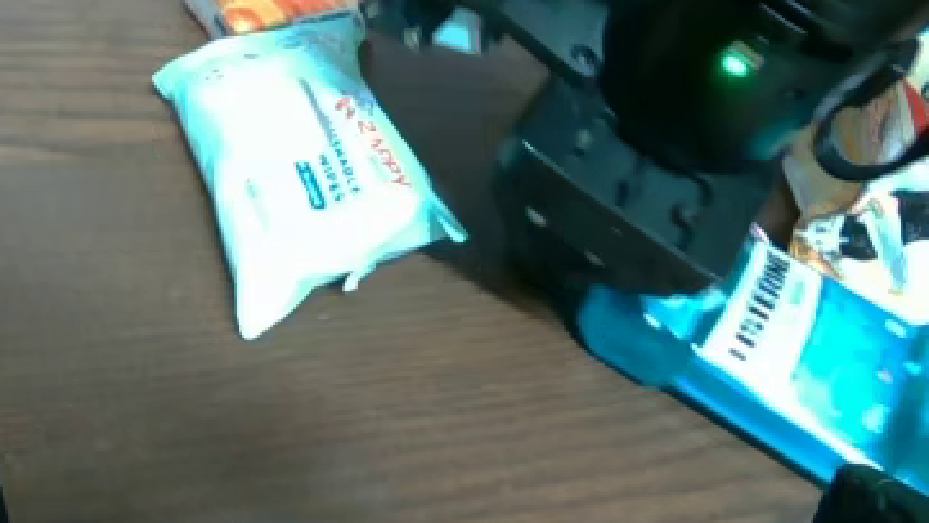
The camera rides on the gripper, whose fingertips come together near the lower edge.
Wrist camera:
Along the direction of approach, how far does the bottle lie ahead of the tips? Reply in plain English. Estimated 151 mm.
How far must I translate sideways so my jaws align with the bottle? Reply in plain English. Close to 143 mm right.
